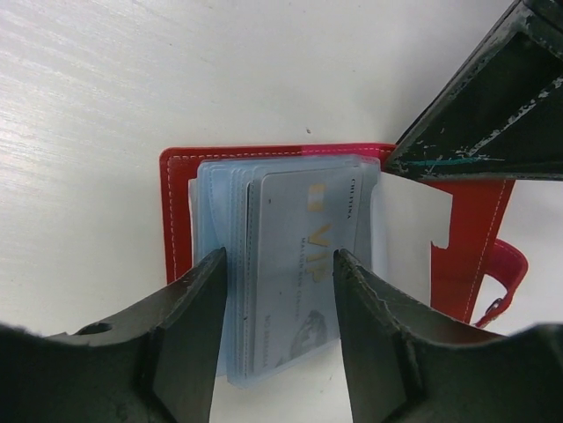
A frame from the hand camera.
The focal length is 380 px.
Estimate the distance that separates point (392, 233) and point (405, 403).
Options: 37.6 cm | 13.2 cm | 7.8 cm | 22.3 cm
13.2 cm
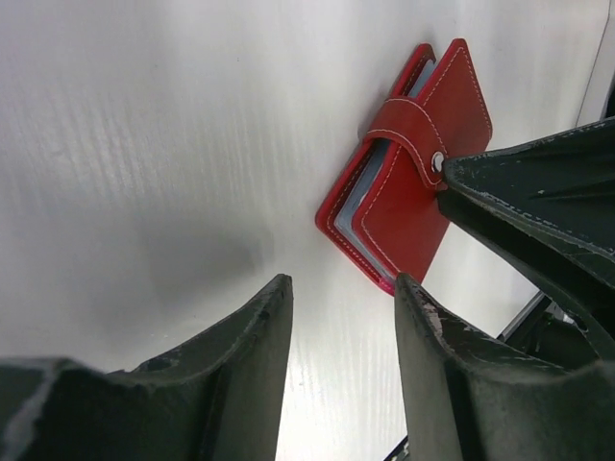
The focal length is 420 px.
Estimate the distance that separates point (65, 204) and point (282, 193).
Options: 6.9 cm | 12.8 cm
6.9 cm
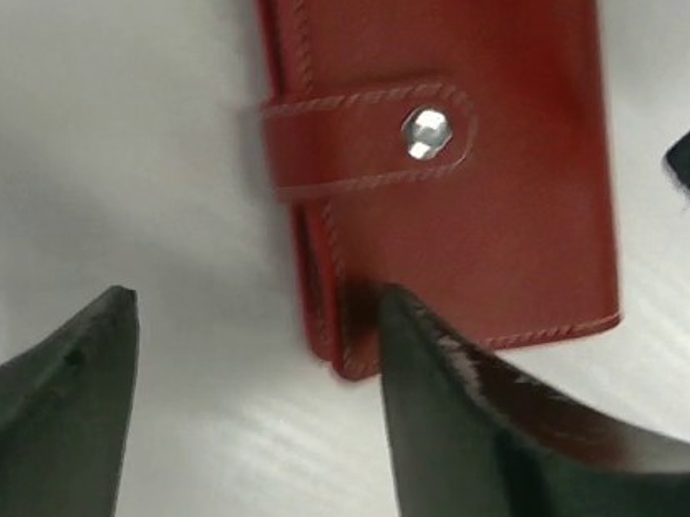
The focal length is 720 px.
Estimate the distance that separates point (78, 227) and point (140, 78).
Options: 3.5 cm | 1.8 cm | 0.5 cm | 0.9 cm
3.5 cm
